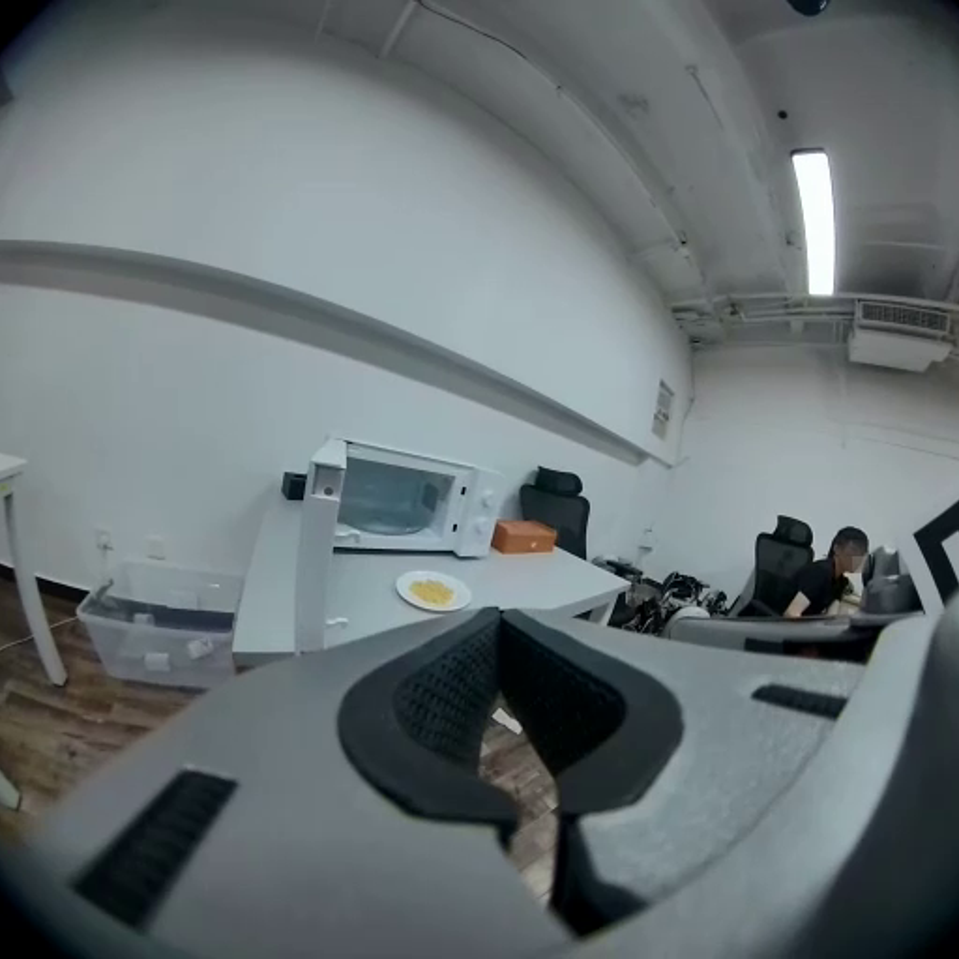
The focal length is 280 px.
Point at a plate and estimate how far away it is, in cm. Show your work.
Location: (435, 592)
Edge pixels: (395, 586), (471, 597)
Apparent span = √((471 - 395)² + (597 - 586)²) = 77 px
Actual span ≈ 15.4 cm
Depth = focal length · actual span / apparent span = 280 · 15.4 / 77 = 56.0 cm
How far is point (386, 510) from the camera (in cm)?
85.9
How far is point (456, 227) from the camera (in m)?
1.103
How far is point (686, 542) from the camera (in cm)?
284.4
